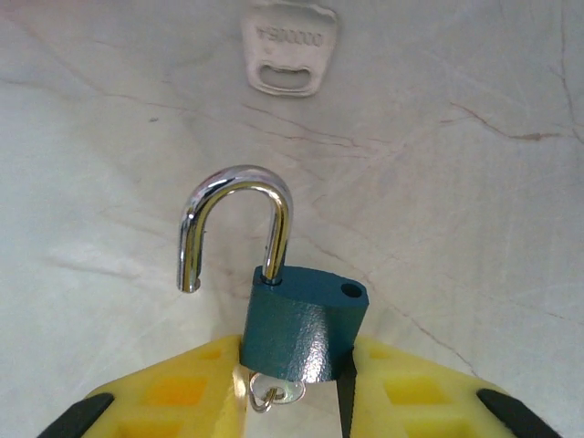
Q: So how far is the teal padlock at (x=306, y=324) from the point at (x=516, y=280) in mm?
A: Best guess: 66 mm.
Q: Now find how far the point at (x=569, y=68) is from the point at (x=38, y=406). (in mm)
A: Looks like 178 mm.
Q: From the camera's point of view, is the teal padlock at (x=306, y=324) or the point at (x=512, y=253) farther away?
A: The point at (x=512, y=253) sits farther back.
Q: The point at (x=36, y=258) vs the point at (x=245, y=345), which is nearer the lens?
A: Pretty sure it's the point at (x=245, y=345).
